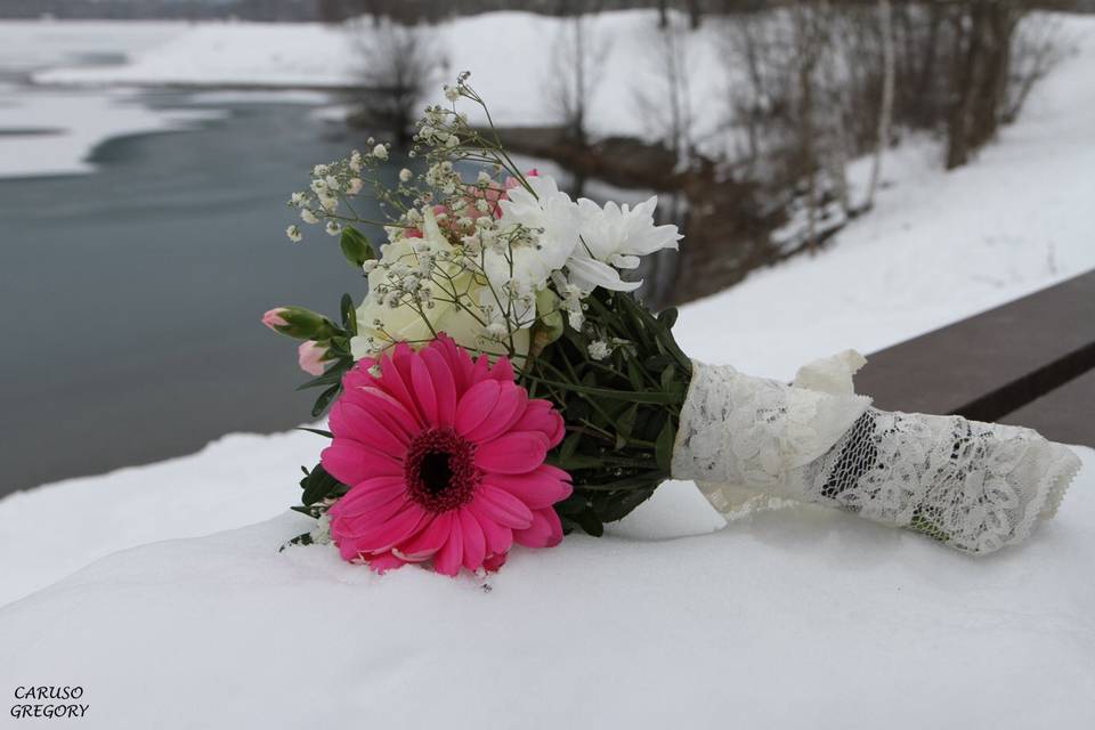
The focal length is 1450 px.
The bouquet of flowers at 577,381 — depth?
Approx. 559 millimetres.

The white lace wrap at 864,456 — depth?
Approx. 570 millimetres.

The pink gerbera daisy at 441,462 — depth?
Approx. 542 millimetres.

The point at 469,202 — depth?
Approx. 561 millimetres.

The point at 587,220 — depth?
Approx. 555 millimetres.

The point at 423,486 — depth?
Approx. 538 millimetres.

